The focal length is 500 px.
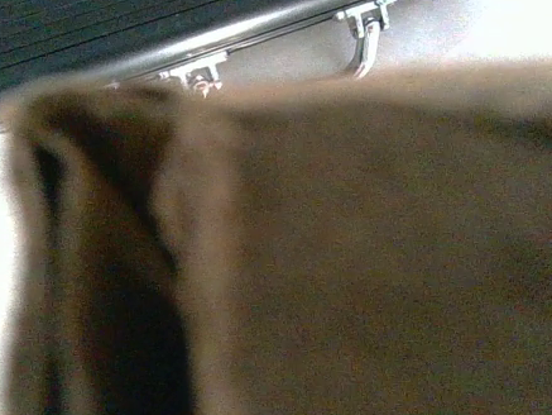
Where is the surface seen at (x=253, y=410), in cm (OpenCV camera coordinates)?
(-0.3, 3.0, 7.4)

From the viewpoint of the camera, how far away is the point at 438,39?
301mm

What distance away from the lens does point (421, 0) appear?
0.29 metres

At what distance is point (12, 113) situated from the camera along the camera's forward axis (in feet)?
0.58

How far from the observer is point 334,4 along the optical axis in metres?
0.22

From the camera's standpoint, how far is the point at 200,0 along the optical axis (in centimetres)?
19.3

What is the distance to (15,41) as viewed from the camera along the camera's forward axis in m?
0.17

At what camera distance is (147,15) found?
0.612 ft

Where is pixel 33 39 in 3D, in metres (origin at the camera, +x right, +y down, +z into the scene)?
(-0.089, -0.062, 0.174)

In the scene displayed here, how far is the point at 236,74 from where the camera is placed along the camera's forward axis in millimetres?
262

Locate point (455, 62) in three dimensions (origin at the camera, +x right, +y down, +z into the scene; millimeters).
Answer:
(107, -87, 305)

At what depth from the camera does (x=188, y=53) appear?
0.20 meters
